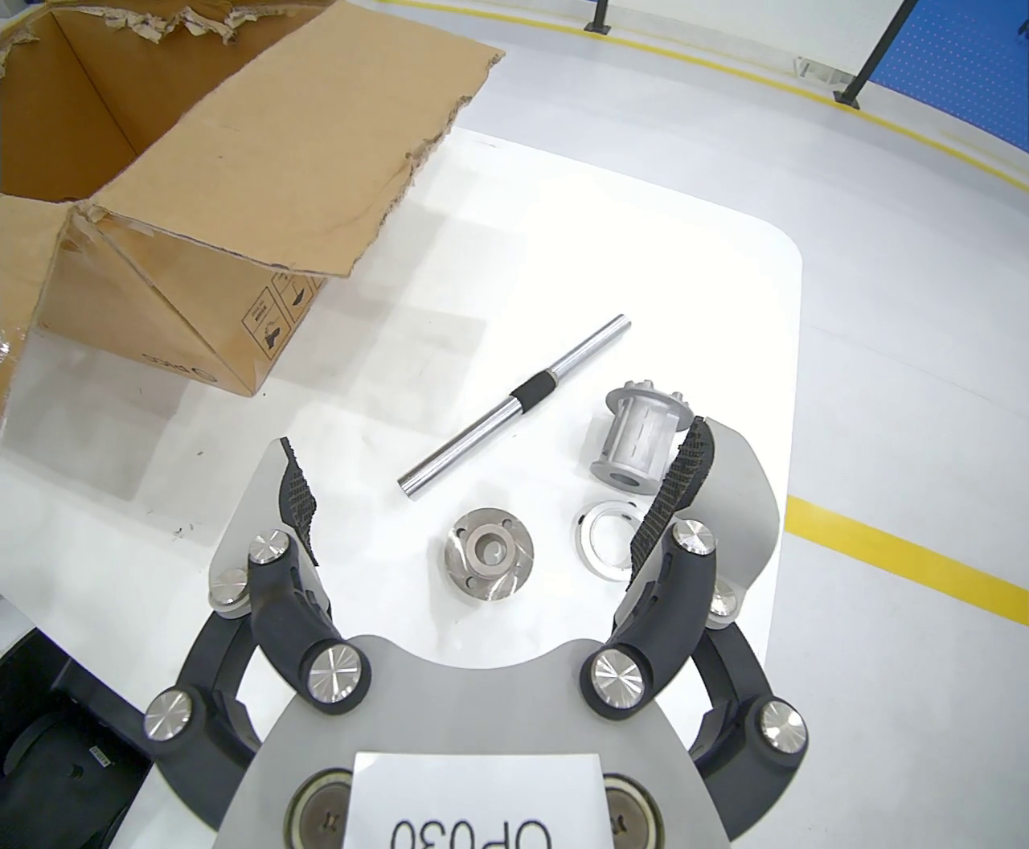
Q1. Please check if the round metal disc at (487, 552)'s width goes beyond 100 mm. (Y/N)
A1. N

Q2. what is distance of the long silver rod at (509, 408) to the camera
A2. 277 mm

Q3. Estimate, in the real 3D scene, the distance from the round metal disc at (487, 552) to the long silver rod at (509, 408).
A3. 99 mm

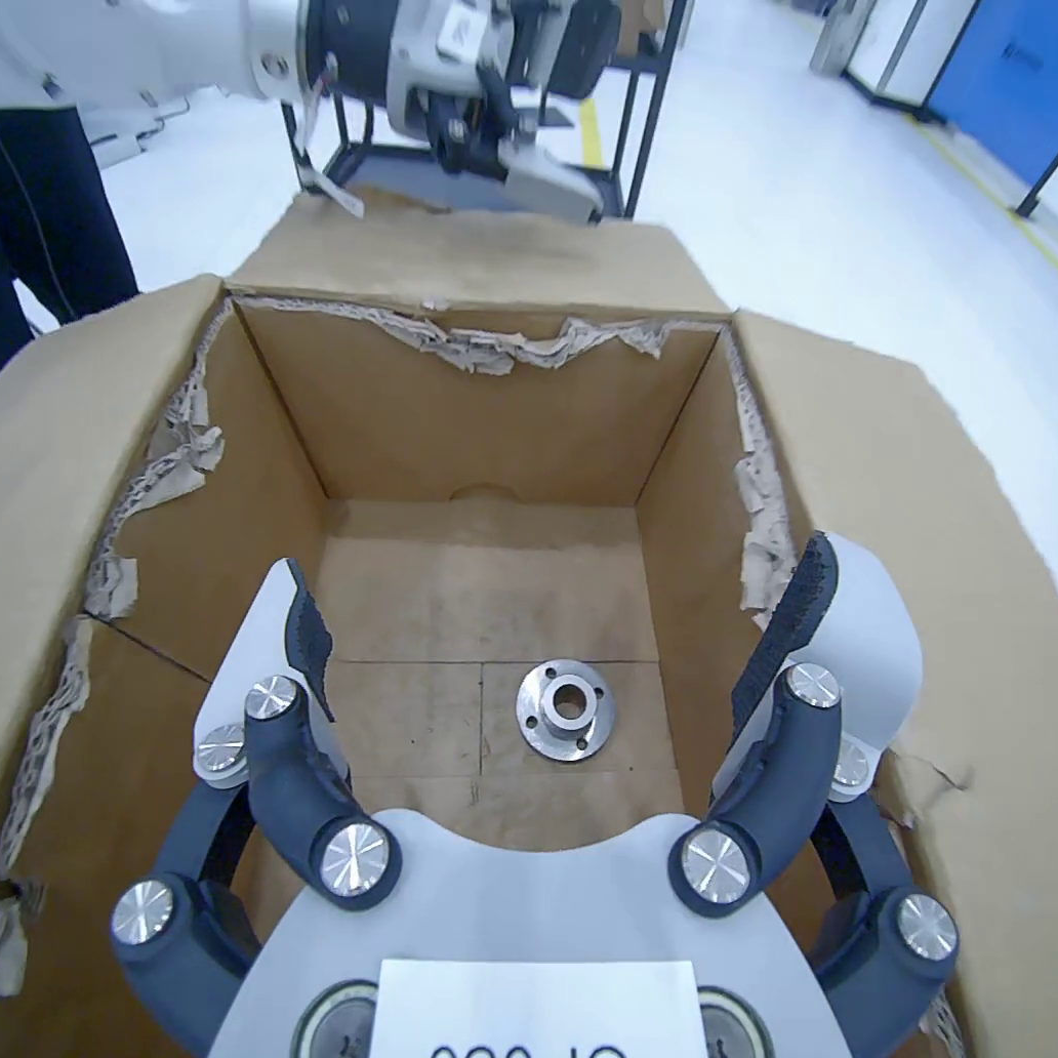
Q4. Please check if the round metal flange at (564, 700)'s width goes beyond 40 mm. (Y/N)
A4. Y

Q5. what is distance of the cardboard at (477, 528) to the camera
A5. 332 mm

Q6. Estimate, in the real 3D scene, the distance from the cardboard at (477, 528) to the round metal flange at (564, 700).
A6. 125 mm

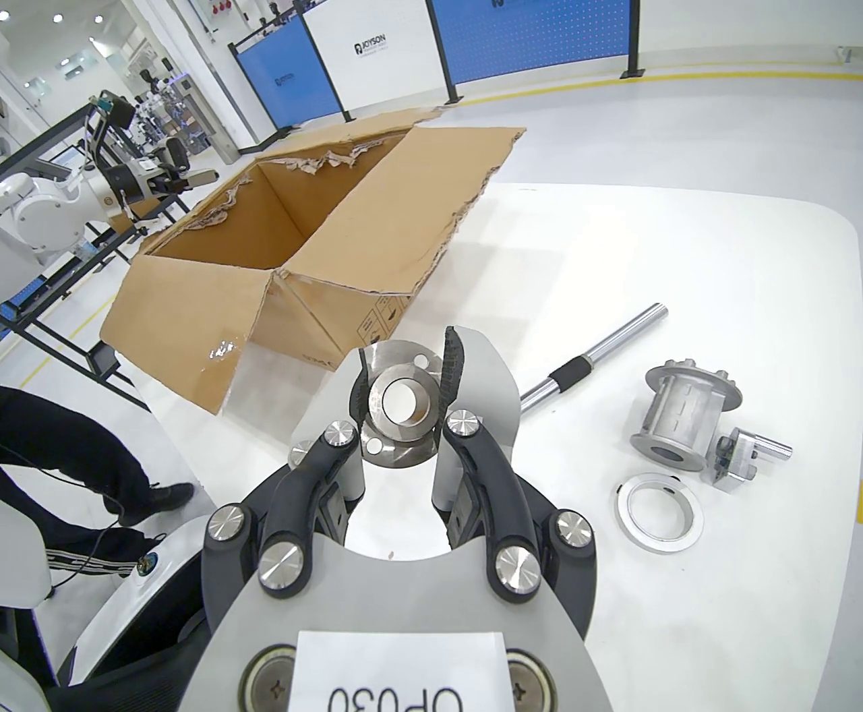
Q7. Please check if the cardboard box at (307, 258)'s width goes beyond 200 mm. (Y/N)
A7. Y

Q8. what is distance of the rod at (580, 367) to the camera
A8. 274 mm

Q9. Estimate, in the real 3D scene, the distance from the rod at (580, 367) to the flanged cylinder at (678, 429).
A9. 90 mm

